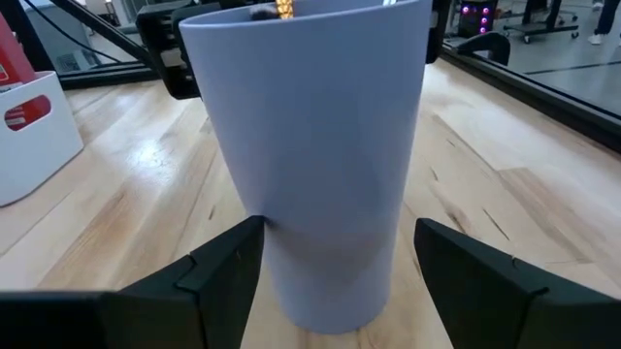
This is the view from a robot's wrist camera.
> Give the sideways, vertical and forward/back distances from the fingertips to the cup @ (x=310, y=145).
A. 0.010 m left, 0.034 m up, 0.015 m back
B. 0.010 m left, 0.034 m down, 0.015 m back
A
